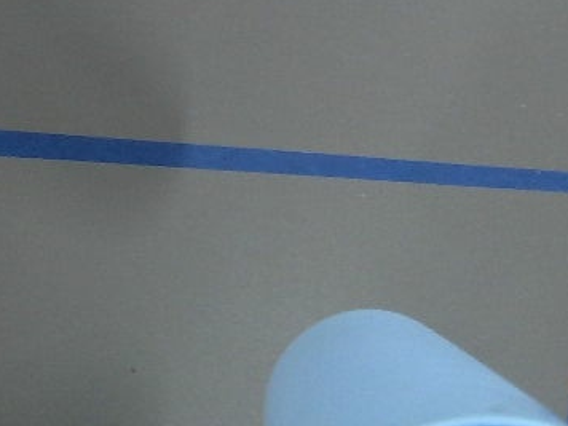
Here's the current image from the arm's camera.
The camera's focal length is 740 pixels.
Of the point at (482, 233) and the point at (27, 10), the one farther from the camera is the point at (482, 233).
The point at (206, 171) and the point at (27, 10) are 0.093 meters apart.
Between the point at (378, 284) and the point at (99, 78), the one that comes first in depth is the point at (99, 78).
The 3D distance between the point at (58, 257) and the point at (99, 78) comes to 0.071 meters.
The distance between the lens and the point at (251, 128) is 0.301 meters.
The point at (251, 128) and the point at (482, 233) are 0.125 meters apart.
In camera coordinates, the point at (206, 171) has a depth of 0.298 meters.
